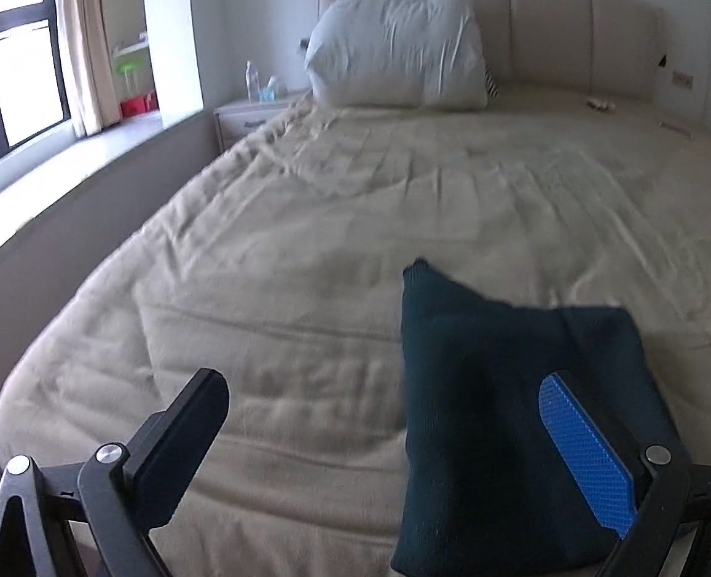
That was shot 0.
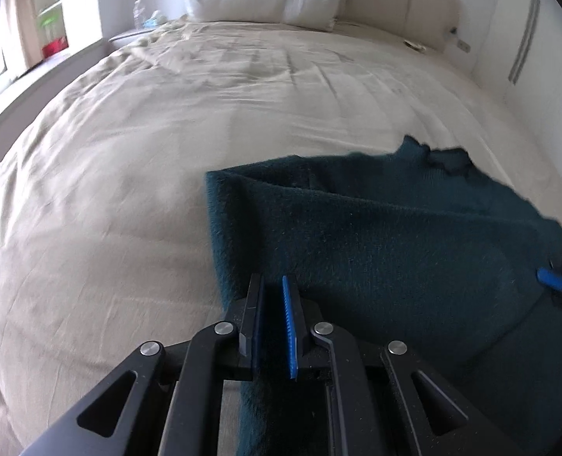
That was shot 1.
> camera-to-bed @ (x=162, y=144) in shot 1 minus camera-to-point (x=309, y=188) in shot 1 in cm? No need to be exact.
3cm
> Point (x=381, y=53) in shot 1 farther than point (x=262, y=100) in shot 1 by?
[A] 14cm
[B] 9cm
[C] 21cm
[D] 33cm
D
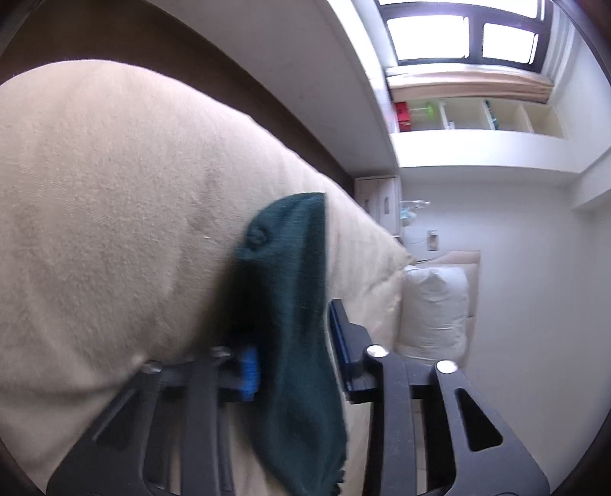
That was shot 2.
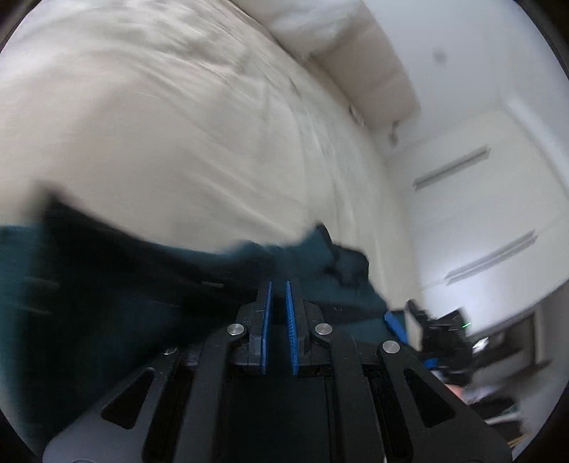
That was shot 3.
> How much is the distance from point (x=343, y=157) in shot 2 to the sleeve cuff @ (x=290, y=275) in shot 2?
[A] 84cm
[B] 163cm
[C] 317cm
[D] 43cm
B
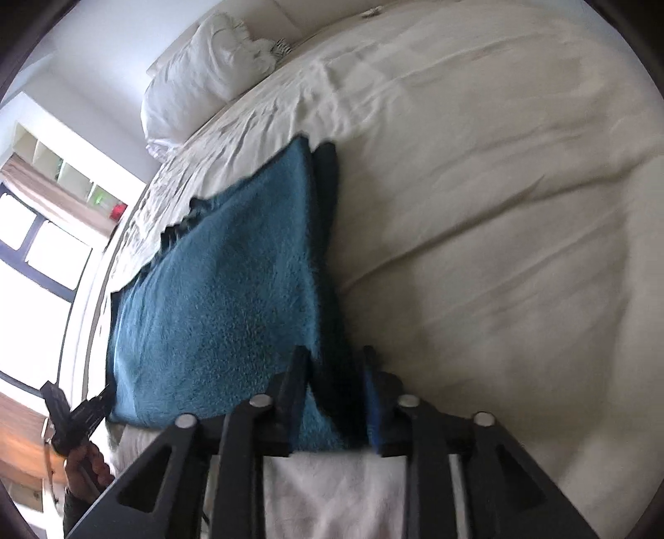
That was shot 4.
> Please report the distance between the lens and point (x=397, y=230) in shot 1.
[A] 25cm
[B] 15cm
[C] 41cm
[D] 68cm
B
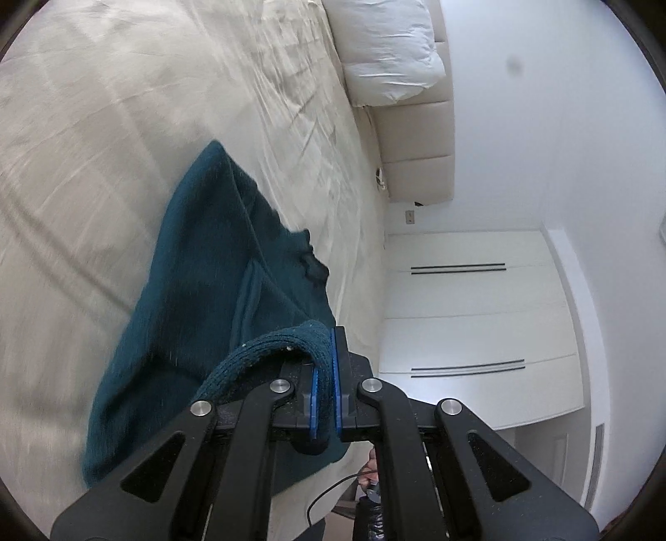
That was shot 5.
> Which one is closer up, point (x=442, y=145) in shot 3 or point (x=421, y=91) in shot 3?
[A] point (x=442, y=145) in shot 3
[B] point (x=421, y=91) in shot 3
B
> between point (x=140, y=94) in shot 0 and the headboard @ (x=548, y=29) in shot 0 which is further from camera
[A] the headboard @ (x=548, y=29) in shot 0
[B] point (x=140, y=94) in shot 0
B
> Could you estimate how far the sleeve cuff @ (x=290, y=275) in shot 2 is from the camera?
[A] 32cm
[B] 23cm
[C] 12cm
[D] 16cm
C
